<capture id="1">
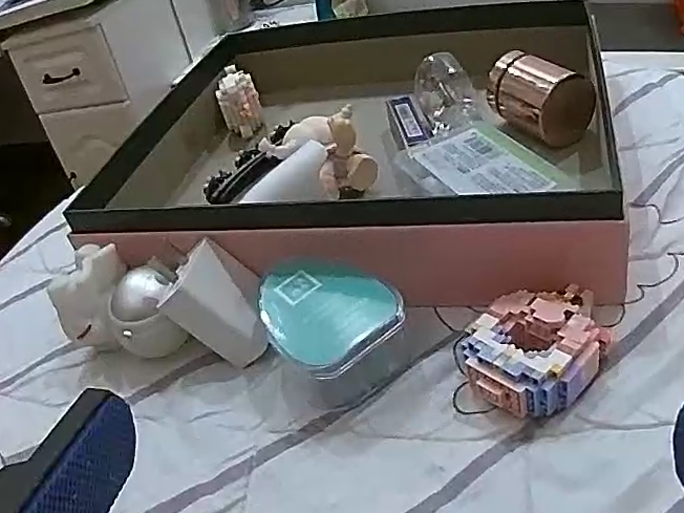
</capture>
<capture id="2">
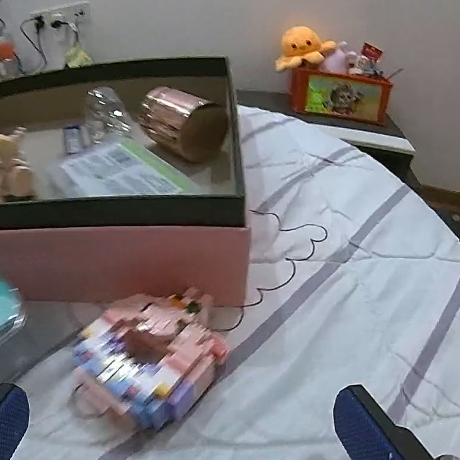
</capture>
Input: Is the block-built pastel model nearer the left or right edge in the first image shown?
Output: right
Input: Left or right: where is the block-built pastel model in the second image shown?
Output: left
